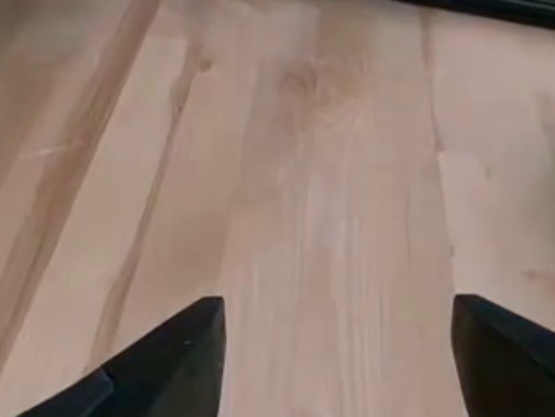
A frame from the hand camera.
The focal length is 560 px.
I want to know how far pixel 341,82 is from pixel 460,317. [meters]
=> Approximately 0.371 m
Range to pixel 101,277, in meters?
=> Approximately 0.305 m
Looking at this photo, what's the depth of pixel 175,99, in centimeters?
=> Approximately 40.9 cm
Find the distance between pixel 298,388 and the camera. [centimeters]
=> Approximately 27.9 cm
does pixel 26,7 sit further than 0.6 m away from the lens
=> No
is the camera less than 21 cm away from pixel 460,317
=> Yes
